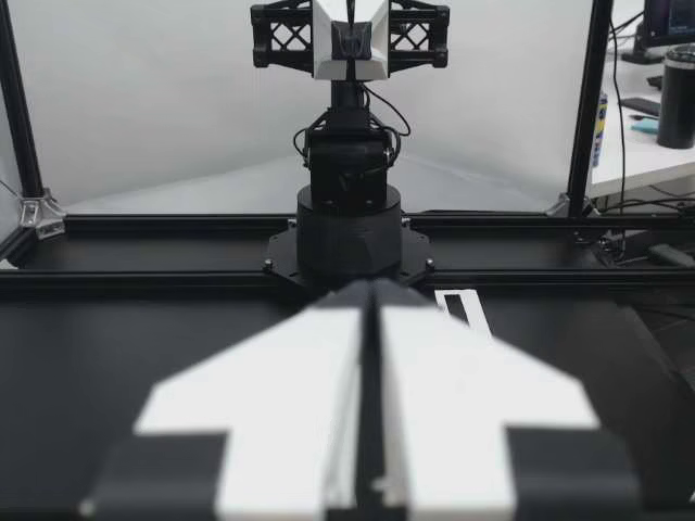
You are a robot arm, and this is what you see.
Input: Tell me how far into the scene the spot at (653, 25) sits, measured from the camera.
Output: 1.508 m
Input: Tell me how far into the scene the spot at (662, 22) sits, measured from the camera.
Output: 1.500 m
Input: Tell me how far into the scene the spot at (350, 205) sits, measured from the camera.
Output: 0.649 m
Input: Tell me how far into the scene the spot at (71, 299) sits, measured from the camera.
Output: 0.713 m
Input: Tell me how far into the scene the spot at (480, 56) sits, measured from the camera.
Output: 0.937 m
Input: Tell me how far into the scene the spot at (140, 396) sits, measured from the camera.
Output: 0.570 m
